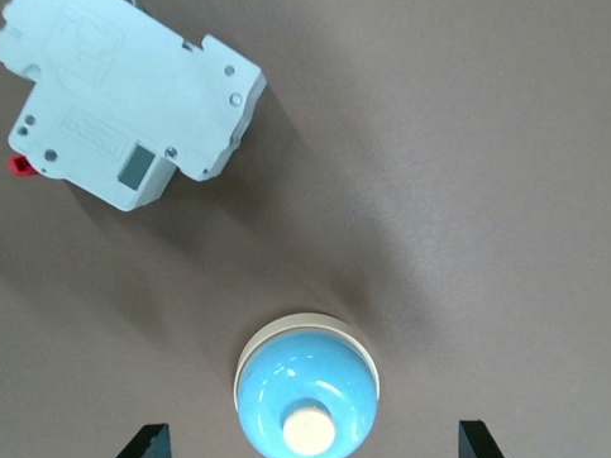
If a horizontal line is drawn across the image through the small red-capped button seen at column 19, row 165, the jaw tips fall below it.
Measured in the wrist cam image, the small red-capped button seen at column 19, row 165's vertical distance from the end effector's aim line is 89 millimeters up.
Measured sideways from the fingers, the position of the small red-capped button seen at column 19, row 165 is 100 millimeters left.
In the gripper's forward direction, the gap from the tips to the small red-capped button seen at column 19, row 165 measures 13 millimeters.
